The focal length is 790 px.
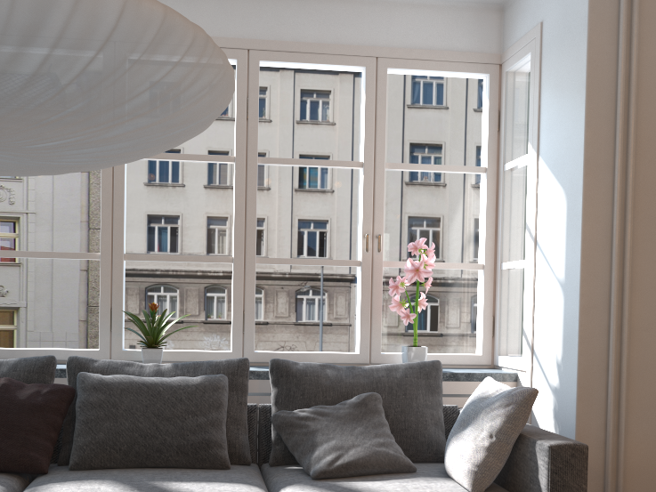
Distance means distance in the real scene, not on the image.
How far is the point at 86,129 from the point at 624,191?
2.61 m

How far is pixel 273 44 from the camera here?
427cm

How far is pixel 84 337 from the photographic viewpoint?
5709 cm

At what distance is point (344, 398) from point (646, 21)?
2.09 meters

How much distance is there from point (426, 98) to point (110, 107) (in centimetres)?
5485

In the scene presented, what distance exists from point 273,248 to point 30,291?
18325 millimetres

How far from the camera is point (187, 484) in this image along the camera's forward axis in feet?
9.45

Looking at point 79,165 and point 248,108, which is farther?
point 248,108

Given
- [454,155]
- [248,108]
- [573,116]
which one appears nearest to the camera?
[573,116]

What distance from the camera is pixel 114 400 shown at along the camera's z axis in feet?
10.6

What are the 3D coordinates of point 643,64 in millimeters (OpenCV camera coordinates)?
(1361, -775, 3580)

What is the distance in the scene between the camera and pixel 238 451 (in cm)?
335

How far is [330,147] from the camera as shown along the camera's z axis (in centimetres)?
5832

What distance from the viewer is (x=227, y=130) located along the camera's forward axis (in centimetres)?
5924

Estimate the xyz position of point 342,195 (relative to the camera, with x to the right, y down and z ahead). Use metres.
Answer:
(1.01, -3.62, 57.94)

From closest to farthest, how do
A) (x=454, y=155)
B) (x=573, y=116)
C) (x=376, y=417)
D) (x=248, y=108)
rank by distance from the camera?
(x=376, y=417)
(x=573, y=116)
(x=248, y=108)
(x=454, y=155)

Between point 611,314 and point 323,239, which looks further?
point 323,239

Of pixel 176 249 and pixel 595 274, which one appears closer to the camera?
pixel 595 274

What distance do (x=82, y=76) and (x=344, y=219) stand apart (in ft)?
185

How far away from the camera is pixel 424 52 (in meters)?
4.41

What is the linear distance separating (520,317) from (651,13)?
84.0ft

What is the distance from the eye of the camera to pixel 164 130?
5.78 feet

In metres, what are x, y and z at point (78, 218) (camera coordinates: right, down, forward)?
(-18.48, -2.05, 58.10)
